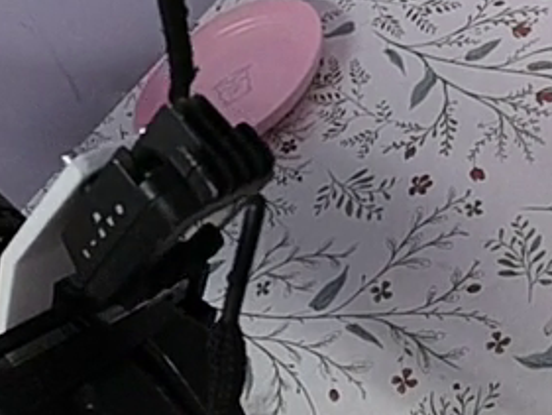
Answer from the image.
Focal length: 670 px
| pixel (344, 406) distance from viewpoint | 364 mm. |
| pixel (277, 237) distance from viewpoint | 470 mm. |
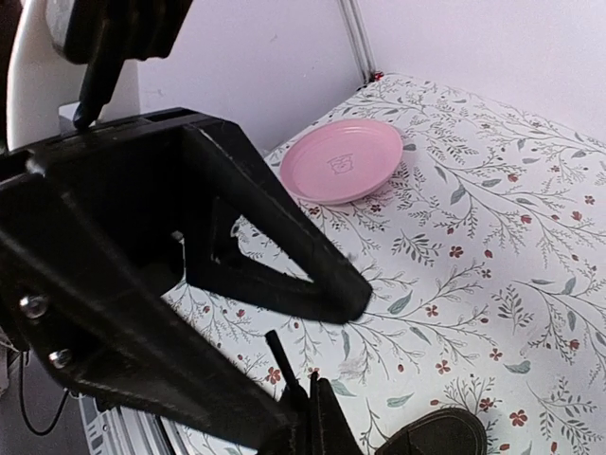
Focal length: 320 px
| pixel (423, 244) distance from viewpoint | 369 mm. |
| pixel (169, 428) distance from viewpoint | 315 mm. |
